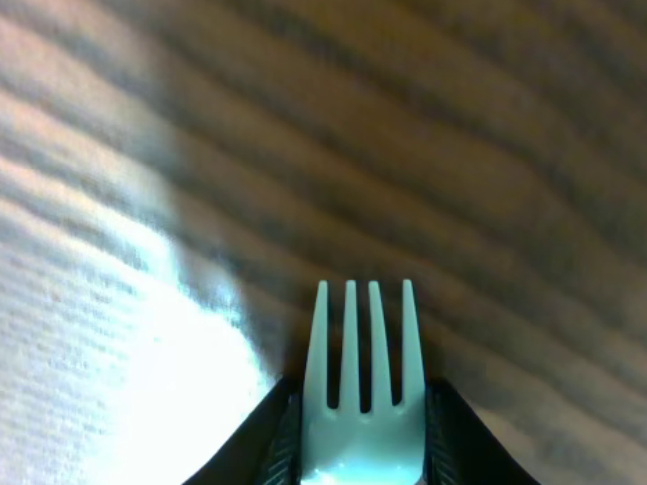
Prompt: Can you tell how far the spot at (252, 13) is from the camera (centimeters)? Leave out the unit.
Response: 6.5

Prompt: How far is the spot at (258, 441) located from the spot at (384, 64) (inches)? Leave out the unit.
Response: 2.3

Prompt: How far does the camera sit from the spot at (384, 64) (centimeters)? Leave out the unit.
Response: 6.7

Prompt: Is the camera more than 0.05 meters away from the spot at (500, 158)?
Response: Yes.

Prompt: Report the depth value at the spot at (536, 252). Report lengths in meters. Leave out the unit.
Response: 0.079

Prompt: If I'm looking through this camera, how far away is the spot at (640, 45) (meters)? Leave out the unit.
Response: 0.064

